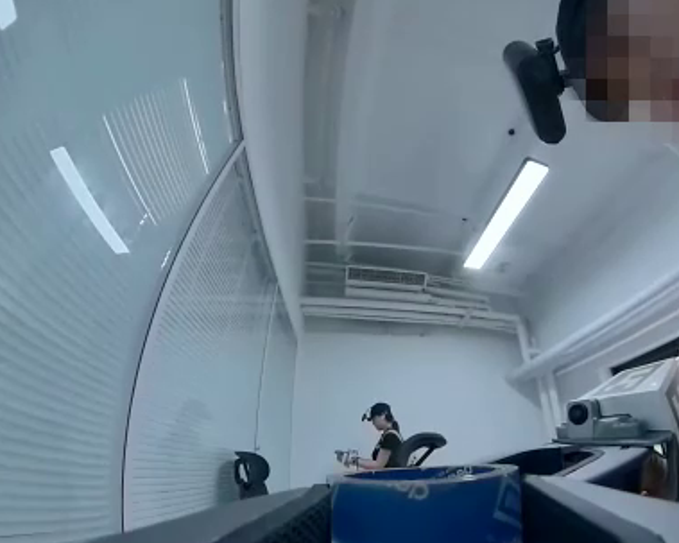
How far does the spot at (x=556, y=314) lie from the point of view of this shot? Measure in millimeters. That's 2585 mm.
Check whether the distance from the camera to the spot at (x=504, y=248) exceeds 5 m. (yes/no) no
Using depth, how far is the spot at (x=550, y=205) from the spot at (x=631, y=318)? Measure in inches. Looks like 55.1 in.
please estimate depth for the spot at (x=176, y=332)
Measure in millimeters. 868 mm, roughly.
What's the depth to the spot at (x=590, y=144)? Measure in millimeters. I'd estimate 1702 mm.
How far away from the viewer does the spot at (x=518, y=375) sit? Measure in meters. Looks like 2.643 m.
